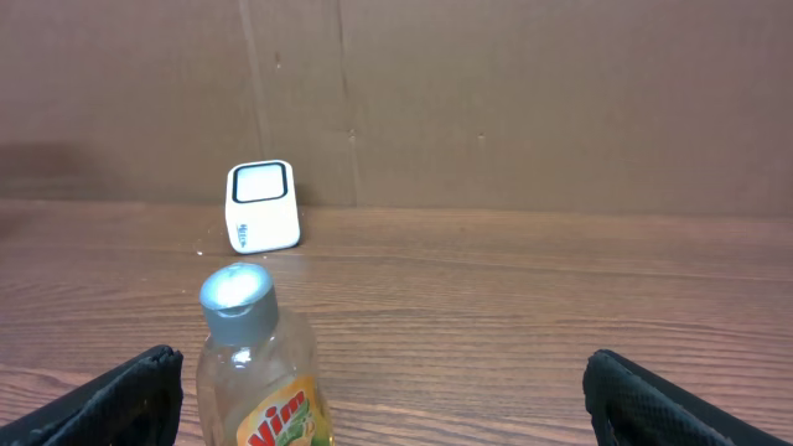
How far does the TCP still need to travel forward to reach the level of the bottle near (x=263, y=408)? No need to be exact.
6 centimetres.

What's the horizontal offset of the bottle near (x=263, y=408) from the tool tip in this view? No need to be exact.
6 centimetres left.

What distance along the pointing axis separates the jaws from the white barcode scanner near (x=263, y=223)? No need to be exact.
39 centimetres.

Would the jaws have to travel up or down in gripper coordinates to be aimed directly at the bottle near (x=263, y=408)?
Down.

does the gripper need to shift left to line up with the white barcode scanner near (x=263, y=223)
Yes.

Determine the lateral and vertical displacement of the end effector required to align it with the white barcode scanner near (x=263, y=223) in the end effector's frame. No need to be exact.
17 centimetres left, then 14 centimetres down.

